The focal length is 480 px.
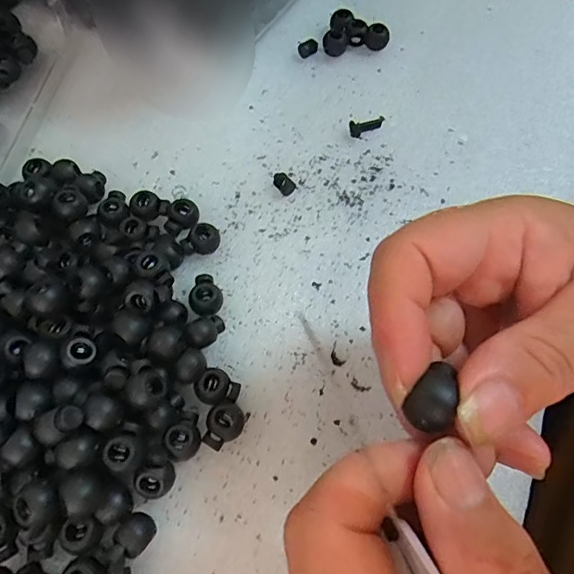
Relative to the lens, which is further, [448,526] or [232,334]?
[232,334]

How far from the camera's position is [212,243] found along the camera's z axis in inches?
9.47

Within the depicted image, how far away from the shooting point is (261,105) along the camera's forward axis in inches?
11.38

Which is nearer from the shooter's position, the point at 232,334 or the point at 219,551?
the point at 219,551

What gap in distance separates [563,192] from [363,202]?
0.370ft

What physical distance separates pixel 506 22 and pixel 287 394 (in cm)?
28.4

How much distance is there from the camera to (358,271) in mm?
243

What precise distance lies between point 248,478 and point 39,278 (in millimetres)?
127

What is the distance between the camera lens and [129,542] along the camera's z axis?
177 mm

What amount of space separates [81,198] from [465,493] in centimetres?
20.8

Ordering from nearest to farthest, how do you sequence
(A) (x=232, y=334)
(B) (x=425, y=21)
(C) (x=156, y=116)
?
(A) (x=232, y=334)
(C) (x=156, y=116)
(B) (x=425, y=21)

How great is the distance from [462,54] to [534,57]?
0.046m

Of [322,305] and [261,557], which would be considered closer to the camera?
[261,557]

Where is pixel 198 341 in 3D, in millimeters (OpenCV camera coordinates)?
(-40, 24, 213)

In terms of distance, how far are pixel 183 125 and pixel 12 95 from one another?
0.099 metres

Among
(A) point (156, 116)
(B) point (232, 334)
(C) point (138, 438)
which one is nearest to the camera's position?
(C) point (138, 438)

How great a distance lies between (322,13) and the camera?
32.6 centimetres

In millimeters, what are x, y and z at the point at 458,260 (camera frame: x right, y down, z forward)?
(47, -7, 132)

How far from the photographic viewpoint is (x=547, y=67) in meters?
0.303

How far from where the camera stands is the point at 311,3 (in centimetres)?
33.3

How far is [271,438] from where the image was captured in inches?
8.16

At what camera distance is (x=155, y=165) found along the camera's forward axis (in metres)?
0.268

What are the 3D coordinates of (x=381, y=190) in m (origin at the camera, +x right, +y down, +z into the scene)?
(0.052, -0.053, 0.264)
